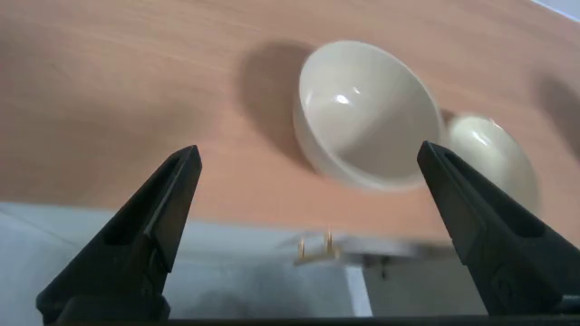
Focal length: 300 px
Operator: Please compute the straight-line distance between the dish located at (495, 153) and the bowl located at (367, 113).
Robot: 0.208 meters.
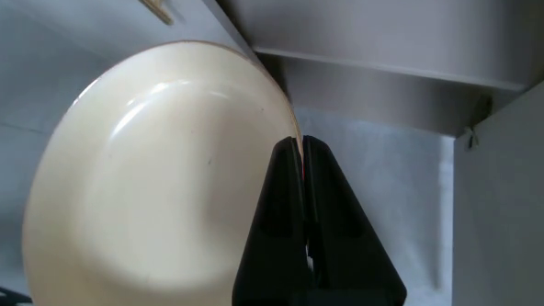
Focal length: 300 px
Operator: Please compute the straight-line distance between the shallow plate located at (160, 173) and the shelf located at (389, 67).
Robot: 0.358 meters.
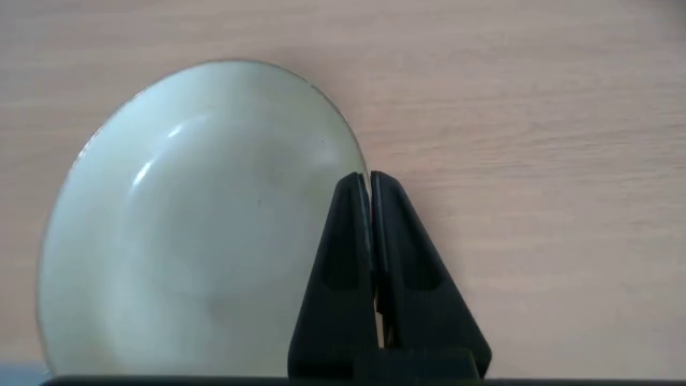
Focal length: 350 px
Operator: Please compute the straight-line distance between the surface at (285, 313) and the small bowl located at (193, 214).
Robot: 0.066 meters.
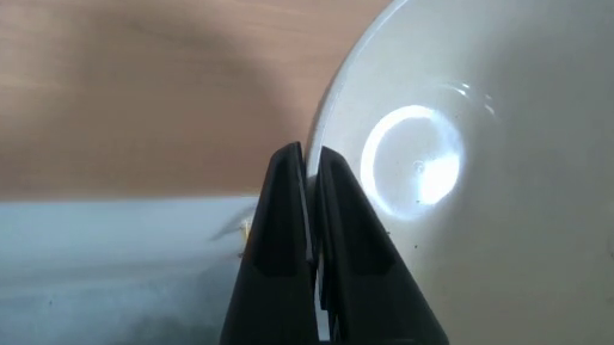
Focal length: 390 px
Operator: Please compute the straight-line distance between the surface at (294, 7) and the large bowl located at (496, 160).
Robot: 0.178 meters.
